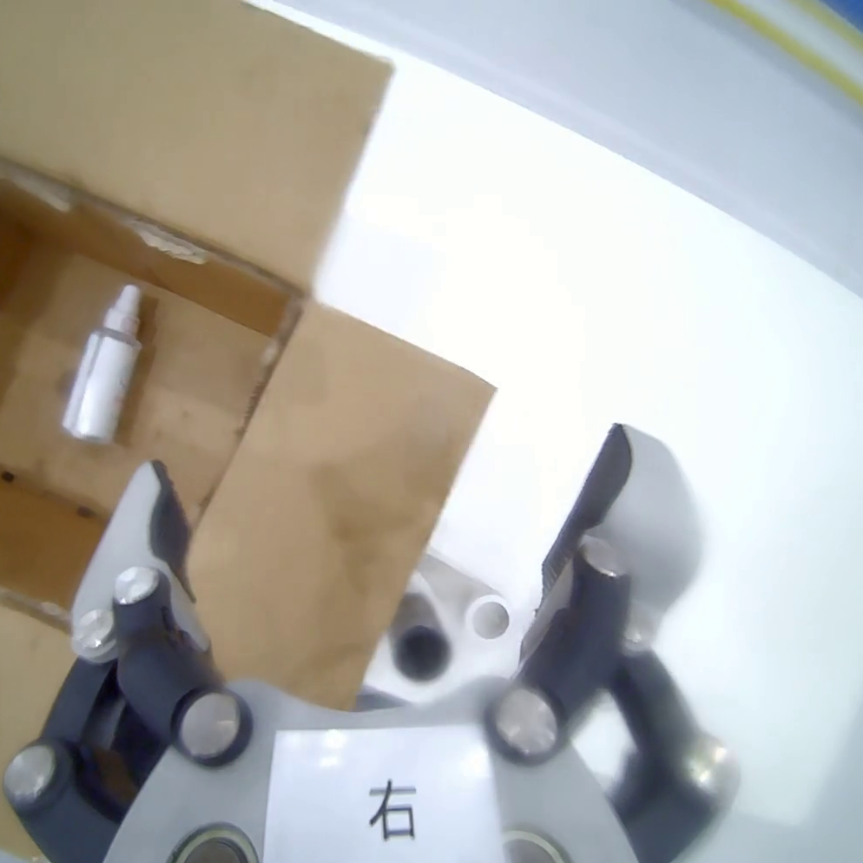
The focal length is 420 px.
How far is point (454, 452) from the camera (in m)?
0.237
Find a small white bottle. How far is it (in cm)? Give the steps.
Location: (110, 352)
Edge pixels: (85, 439), (130, 284)
Size in pixels = √((130 - 85)² + (439 - 284)²) = 161 px
Physical size ≈ 13.5 cm
Distance from the camera = focal length × physical size / size in pixels = 420 × 13.5 / 161 = 35.2 cm
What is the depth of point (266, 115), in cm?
20.8
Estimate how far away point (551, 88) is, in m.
1.276
